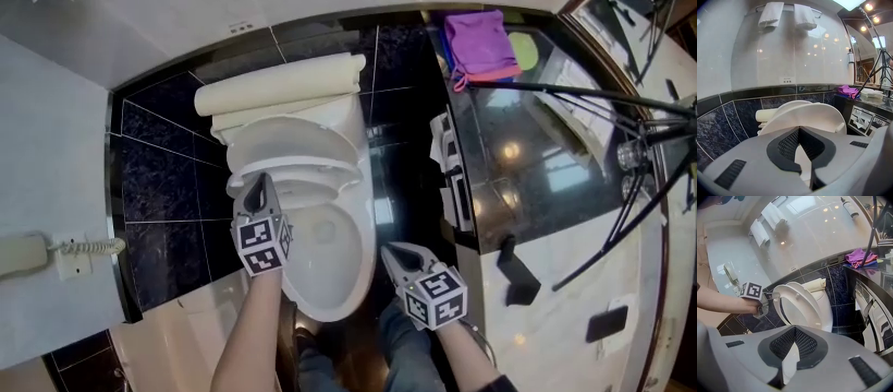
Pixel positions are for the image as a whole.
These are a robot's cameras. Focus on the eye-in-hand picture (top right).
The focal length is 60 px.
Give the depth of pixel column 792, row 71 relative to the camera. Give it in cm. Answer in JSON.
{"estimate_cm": 34.8}
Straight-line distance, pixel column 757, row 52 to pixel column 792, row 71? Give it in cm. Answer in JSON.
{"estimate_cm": 26.8}
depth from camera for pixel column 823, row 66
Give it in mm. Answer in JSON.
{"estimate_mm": 376}
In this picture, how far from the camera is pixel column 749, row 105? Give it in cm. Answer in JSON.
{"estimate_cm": 34.4}
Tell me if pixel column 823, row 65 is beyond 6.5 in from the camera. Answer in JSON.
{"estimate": true}
